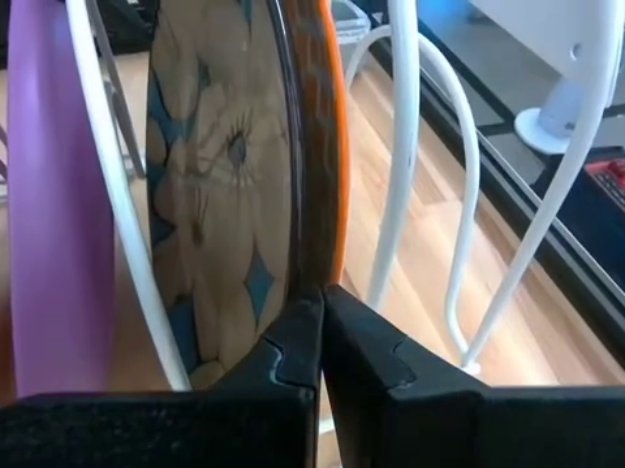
How much more distant than the point at x=357, y=217 is the point at x=547, y=94? [m] Round it. Answer: about 1.6 m
What distance separates the point at x=397, y=287 from the camera? [m] Round it. Answer: about 0.3 m
what is distance of the point at x=482, y=111 to the camera
[m] Round it. Answer: about 1.8 m
How far is the point at x=474, y=109 from where the picture was taken? [m] Round it. Answer: about 1.8 m
From where the camera is, is the point at x=21, y=102 the more distant one compared to the point at x=569, y=96? Answer: no
I need the actual distance from the point at x=482, y=111 to the point at x=397, y=287, not the on-screen one. [m] Round it. Answer: about 1.8 m
In the actual world, the point at x=474, y=109 is how far from the point at x=21, y=102? [m] Round it. Answer: about 1.9 m
Find the distance between the point at x=357, y=217 and the point at x=547, y=94. [m] Round it. Answer: about 2.0 m
